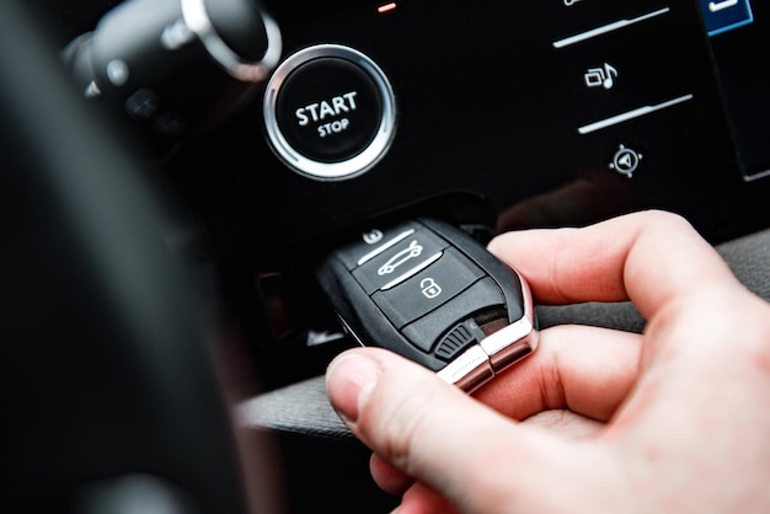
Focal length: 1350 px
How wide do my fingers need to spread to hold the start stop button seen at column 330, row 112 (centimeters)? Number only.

3.5

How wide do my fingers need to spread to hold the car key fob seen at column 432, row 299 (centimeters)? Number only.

3.4

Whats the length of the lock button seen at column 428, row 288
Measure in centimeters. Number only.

2.5

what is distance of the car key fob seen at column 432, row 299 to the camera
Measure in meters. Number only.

0.326

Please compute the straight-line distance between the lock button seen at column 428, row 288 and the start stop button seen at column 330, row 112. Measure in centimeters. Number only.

5.7

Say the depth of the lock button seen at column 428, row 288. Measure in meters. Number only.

0.329

